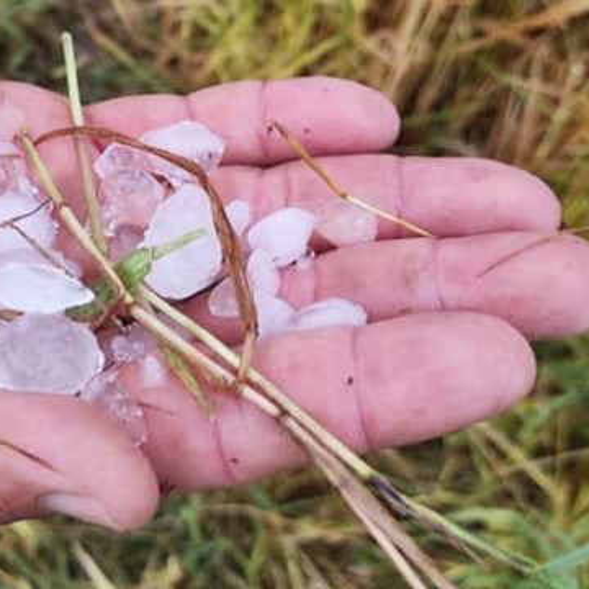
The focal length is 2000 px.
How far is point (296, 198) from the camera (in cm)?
41.5
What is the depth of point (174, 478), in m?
0.37
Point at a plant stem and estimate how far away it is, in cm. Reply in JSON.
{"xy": [82, 148], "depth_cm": 41.4}
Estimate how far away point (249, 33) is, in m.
0.52
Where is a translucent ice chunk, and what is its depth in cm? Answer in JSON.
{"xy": [43, 355], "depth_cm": 36.6}
